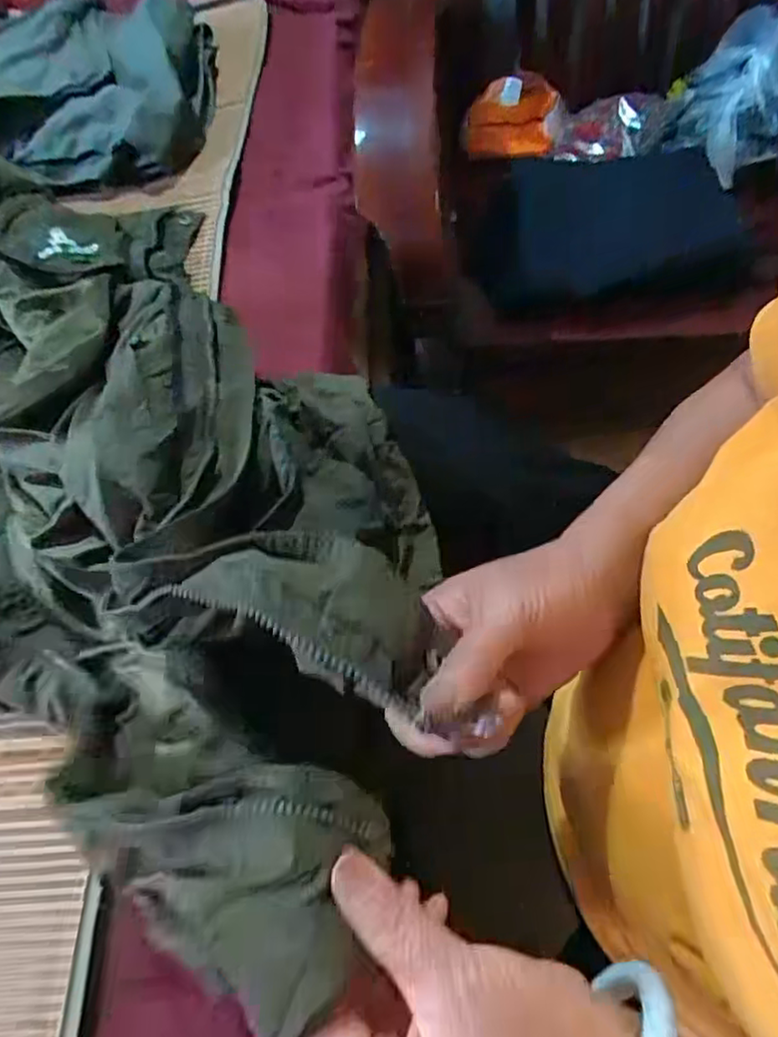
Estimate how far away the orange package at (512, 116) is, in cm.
92.6
